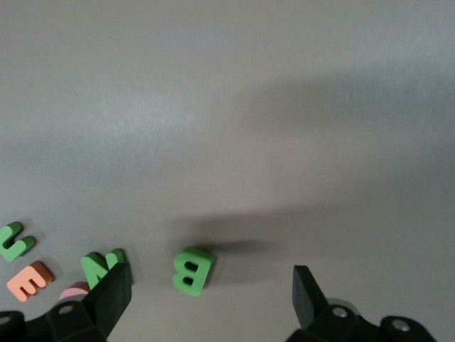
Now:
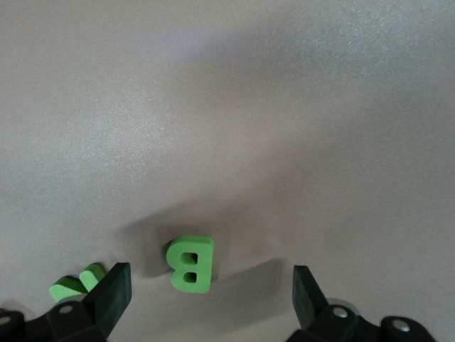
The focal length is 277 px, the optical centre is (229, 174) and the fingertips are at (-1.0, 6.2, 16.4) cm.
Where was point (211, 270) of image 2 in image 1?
[205, 280]
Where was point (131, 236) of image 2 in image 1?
[152, 236]
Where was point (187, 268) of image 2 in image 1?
[187, 274]
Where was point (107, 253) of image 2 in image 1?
[130, 244]
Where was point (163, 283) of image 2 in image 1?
[166, 279]
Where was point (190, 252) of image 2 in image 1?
[192, 262]
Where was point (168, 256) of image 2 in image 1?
[176, 261]
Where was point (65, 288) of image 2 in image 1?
[93, 262]
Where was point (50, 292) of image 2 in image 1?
[81, 261]
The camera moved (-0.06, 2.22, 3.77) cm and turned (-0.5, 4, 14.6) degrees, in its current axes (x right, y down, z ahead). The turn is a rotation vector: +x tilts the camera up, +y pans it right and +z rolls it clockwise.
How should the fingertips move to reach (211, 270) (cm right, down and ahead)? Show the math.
Same point in image 1: (205, 280)
Lens distortion: small
With the camera's turn undone = (205, 280) rotated by (0.5, -4, -14.6) degrees = (213, 283)
Shift in y = 283 − 270 = 13 px
Pixels from centre = 283 − 174 = 109 px
Depth = (focal length × move down − pixels from centre × move ahead) / shift = (277 × 2.22 − 109 × 3.77) / 13 = (614.94 − 410.93) / 13 = 204.01 / 13 = 15.7 cm
Right of the camera = (x − centre x) × depth / focal length = (211 − 229) × 15.7 / 277 = -1.0 cm
Down from the camera = (y − centre y) × depth / focal length = (270 − 174) × 15.7 / 277 = 5.4 cm
Offset = (right, down, depth) − fingertips = (-1.0, 5.4, 15.7) − (-1.0, 6.2, 16.4) = (0.0, -0.8, -0.7) cm
Between the fingers? yes
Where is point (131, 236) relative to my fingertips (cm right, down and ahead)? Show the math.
Same point in image 1: (152, 236)
Lens distortion: small
With the camera's turn undone = (152, 236) rotated by (0.5, -4, -14.6) degrees = (149, 255)
Shift in y = 255 − 236 = 19 px
Pixels from centre = 255 − 174 = 81 px
Depth = (focal length × move down − pixels from centre × move ahead) / shift = (277 × 2.22 − 81 × 3.77) / 19 = (614.94 − 305.37) / 19 = 309.57 / 19 = 16.3 cm
Right of the camera = (x − centre x) × depth / focal length = (131 − 229) × 16.3 / 277 = -5.8 cm
Down from the camera = (y − centre y) × depth / focal length = (236 − 174) × 16.3 / 277 = 3.6 cm
Offset = (right, down, depth) − fingertips = (-5.8, 3.6, 16.3) − (-1.0, 6.2, 16.4) = (-4.8, -2.6, -0.1) cm
Between the fingers? no
